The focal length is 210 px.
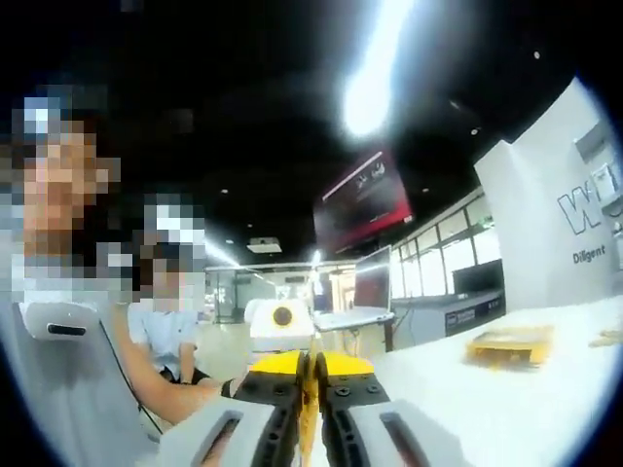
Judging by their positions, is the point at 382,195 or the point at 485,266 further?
the point at 485,266

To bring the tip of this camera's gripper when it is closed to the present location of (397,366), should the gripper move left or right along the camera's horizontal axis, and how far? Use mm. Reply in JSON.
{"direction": "right", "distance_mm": 233}

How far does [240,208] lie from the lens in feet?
10.350

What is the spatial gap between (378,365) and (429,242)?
15.289 feet

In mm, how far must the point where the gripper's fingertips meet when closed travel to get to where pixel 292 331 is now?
107

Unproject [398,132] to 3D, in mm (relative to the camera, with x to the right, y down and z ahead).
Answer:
(1023, -1418, 2012)

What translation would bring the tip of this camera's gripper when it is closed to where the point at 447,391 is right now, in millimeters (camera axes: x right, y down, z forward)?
(256, 220, 149)

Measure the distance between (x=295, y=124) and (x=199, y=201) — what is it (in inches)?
74.27

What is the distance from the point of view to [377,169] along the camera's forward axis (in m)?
0.724

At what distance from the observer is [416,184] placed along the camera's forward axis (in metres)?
2.937

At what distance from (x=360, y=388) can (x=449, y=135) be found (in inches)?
118.55

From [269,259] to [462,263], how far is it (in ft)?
13.895

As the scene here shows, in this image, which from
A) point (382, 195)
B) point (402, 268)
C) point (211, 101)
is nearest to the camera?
point (382, 195)

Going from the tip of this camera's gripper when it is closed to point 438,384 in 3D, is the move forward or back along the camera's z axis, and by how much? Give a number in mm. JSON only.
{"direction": "forward", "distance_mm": 191}

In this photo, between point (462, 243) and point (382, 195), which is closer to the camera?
point (382, 195)

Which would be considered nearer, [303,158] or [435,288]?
[303,158]

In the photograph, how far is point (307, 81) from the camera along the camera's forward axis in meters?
1.404

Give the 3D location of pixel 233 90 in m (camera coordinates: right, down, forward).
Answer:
(-0.720, -1.476, 1.369)

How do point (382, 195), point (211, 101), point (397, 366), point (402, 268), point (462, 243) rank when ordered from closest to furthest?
point (397, 366), point (382, 195), point (211, 101), point (462, 243), point (402, 268)

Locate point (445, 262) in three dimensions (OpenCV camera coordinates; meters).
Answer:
(2.881, 0.209, 3.845)

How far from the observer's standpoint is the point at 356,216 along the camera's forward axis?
85.1cm

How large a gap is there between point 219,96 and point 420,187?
10.280ft

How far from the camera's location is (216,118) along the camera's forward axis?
1.614 metres

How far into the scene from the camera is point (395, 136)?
207.5cm

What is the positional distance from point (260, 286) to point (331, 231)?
376.4cm

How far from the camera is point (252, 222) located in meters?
3.565

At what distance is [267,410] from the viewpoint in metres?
0.055
